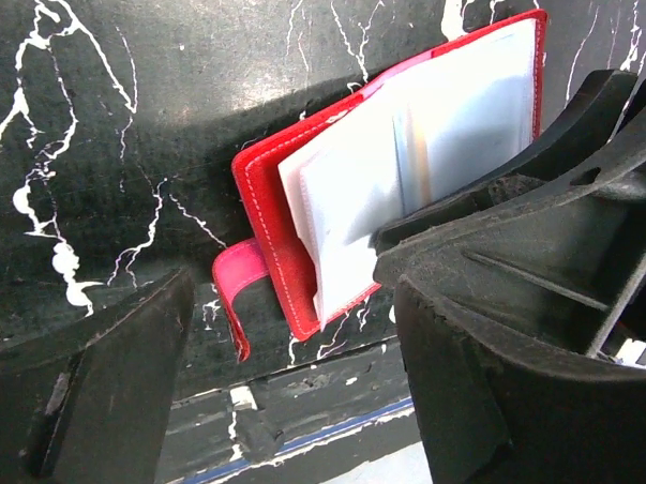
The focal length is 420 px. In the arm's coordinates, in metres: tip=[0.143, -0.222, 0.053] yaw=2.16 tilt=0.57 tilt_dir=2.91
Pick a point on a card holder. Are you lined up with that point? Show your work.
Card holder: pixel (276, 243)
Spot straight below the gripper: (263, 246)
Offset right in the image ≈ 0.006 m
Offset up in the image ≈ 0.001 m
Image right, in the arm's axes = (cos(yaw), sin(yaw)) = (cos(2.16), sin(2.16)) = (-0.556, 0.831)
Image up, in the arm's axes = (-sin(yaw), cos(yaw)) = (-0.831, -0.556)
Move = offset right · image right + offset up · image up = 0.006 · (-0.556, 0.831) + 0.001 · (-0.831, -0.556) = (-0.004, 0.004) m
New position = tip + move = (0.143, -0.222) + (-0.004, 0.004) = (0.139, -0.218) m
Distance to move = √((-0.004)² + 0.004²) = 0.006 m
Lined up (within 0.02 m)? 0.006 < 0.02, so yes
